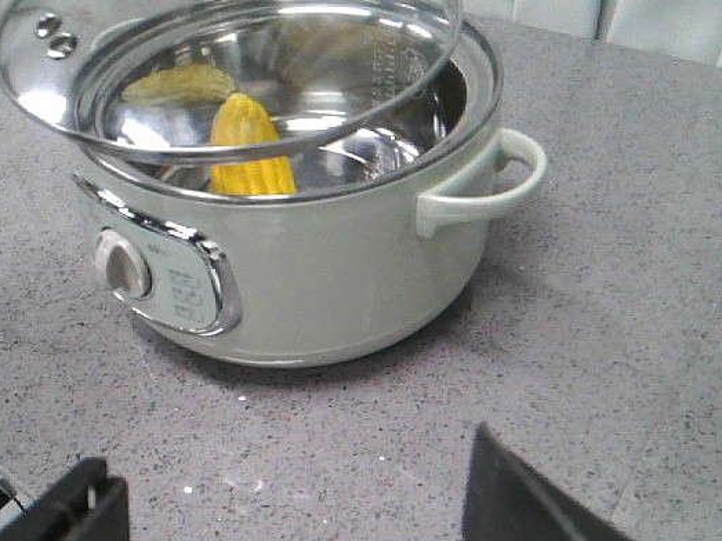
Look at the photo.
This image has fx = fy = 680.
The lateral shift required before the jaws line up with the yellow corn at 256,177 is 2 centimeters left.
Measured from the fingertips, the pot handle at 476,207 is 22 centimeters away.
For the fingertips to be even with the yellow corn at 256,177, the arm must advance 29 centimeters.
